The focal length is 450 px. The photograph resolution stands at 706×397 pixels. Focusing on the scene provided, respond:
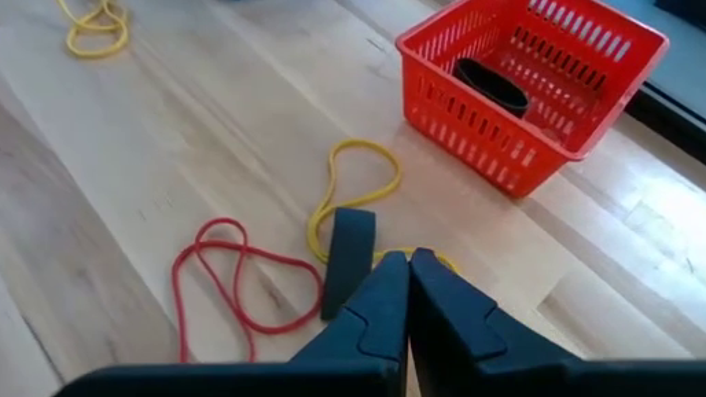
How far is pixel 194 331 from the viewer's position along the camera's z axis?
0.628 ft

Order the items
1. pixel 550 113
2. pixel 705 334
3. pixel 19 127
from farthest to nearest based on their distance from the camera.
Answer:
pixel 550 113, pixel 19 127, pixel 705 334

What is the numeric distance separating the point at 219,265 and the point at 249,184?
0.161ft

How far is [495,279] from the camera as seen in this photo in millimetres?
224

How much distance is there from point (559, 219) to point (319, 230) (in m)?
0.14

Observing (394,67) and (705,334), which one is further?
(394,67)

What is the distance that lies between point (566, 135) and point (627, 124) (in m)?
0.06

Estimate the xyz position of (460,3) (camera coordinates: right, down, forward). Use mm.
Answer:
(65, -117, 263)

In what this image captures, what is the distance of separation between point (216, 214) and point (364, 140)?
9.5cm

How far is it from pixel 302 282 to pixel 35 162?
0.15 m

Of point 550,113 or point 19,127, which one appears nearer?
point 19,127

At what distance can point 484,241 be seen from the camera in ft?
0.78

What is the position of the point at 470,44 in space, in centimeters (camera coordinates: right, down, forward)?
(8.0, -10.5, 29.9)

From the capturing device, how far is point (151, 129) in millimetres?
252

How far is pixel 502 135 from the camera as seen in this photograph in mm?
224

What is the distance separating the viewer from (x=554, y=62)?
0.32 m

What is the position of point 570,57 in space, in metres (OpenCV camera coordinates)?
(0.156, -0.102, 0.312)

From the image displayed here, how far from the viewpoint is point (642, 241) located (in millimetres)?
249

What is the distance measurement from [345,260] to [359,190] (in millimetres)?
55

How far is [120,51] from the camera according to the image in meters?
0.29

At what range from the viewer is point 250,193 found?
23.6 centimetres

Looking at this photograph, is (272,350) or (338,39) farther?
(338,39)

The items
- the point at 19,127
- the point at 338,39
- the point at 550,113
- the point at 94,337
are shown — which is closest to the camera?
the point at 94,337
